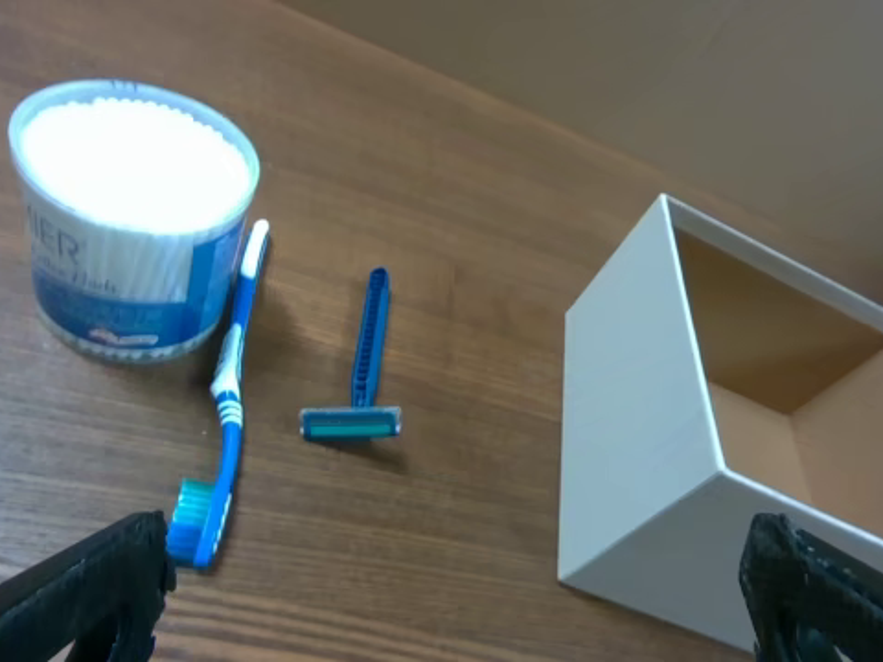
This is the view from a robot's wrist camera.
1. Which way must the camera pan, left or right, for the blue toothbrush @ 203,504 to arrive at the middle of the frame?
left
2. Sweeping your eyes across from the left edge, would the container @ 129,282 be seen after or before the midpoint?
before
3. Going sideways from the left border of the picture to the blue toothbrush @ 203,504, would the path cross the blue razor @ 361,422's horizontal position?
no
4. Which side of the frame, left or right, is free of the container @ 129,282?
right
